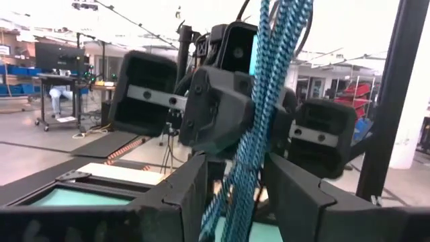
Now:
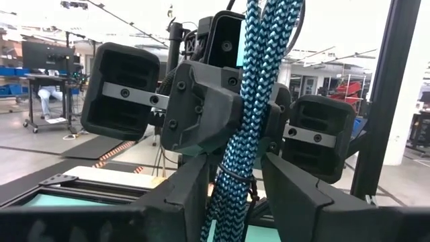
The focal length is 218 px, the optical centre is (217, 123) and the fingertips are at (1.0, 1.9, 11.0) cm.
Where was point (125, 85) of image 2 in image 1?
[147, 87]
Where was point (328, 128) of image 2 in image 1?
[331, 128]
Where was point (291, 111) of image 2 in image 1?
[297, 113]
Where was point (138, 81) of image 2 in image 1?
[158, 84]
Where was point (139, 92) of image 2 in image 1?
[159, 94]
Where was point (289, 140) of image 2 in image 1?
[294, 139]
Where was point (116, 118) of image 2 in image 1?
[141, 118]
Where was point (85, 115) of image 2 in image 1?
[113, 114]
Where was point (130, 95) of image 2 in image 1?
[152, 96]
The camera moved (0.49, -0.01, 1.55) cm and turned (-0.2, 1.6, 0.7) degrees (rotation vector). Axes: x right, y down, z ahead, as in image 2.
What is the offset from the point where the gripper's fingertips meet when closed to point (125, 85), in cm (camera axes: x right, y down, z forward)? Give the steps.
In image 1: (147, 87)
Lens distortion: small
Without the rotation = (147, 87) rotated by (0.2, -1.6, -0.7) degrees = (140, 87)
Parallax in x = 140 - 125 = 15 px
Pixels from centre = 140 - 217 = -77 px
Depth = (focal length · move right - pixels from centre · move ahead) / parallax = (218 · 0.49 - (-77) · 1.55) / 15 = (106.82 - (-119.35)) / 15 = 226.17 / 15 = 15.1 cm
Right of the camera = (x - centre x) · depth / focal length = (125 - 217) · 15.1 / 218 = -6.4 cm
Down from the camera = (y - centre y) · depth / focal length = (85 - 123) · 15.1 / 218 = -2.6 cm
From the fingertips = (right, down, depth) - fingertips = (-6.4, -2.6, 15.1) - (1.0, 1.9, 11.0) = (-7.4, -4.5, 4.1) cm
Between the fingers? no
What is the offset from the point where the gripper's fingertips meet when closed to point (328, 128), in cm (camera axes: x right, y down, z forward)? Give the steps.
In image 1: (331, 128)
Lens distortion: small
Without the rotation = (331, 128) rotated by (0.2, -1.6, -0.7) degrees = (323, 126)
Parallax in x = 323 - 328 = -5 px, too small to triangulate
Estimated depth ≈ 15.8 cm
Right of the camera ≈ 8.2 cm
Down from the camera ≈ 0.4 cm
From the fingertips = (right, down, depth) - fingertips = (8.2, 0.4, 15.8) - (1.0, 1.9, 11.0) = (7.2, -1.5, 4.8) cm
Between the fingers? no
